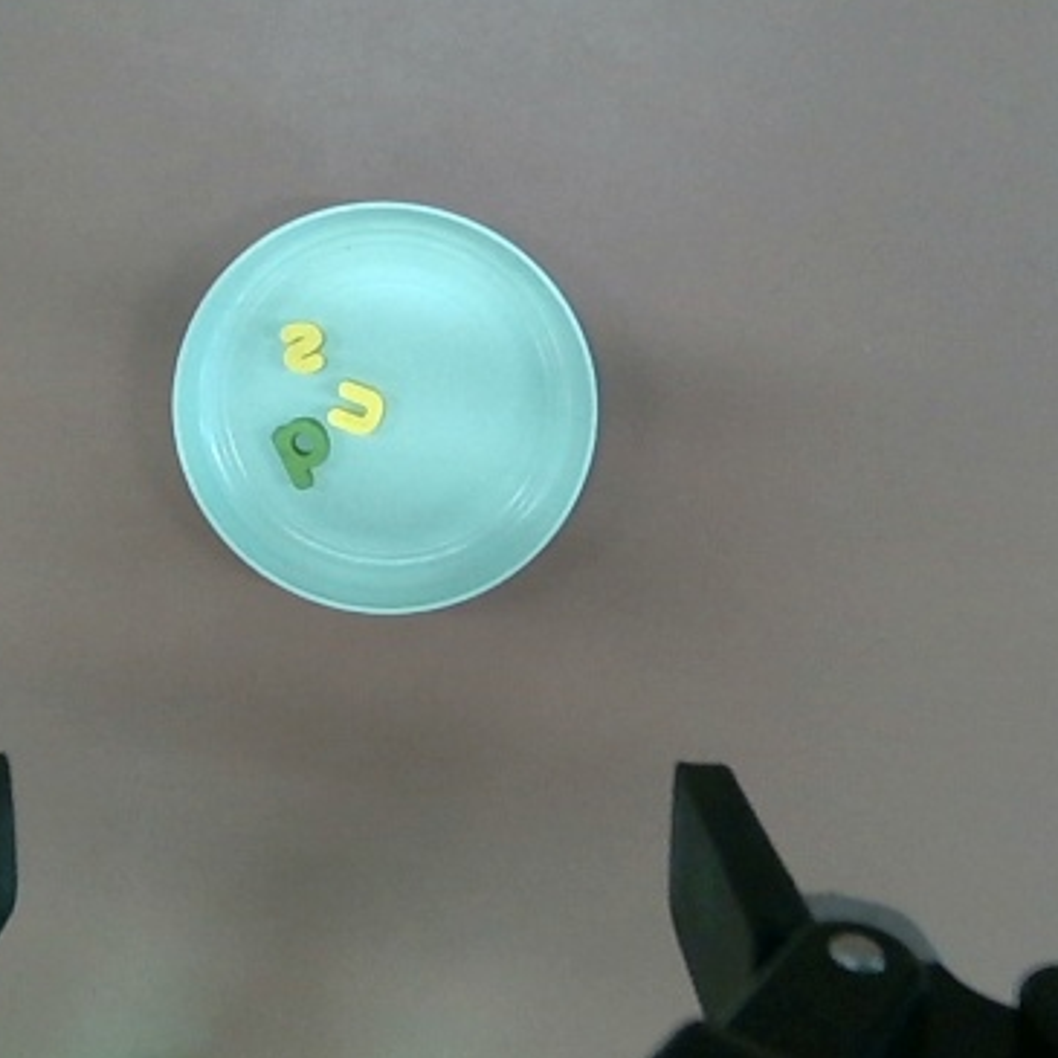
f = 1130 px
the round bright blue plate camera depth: 55.0 cm
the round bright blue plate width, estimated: 19.7 cm
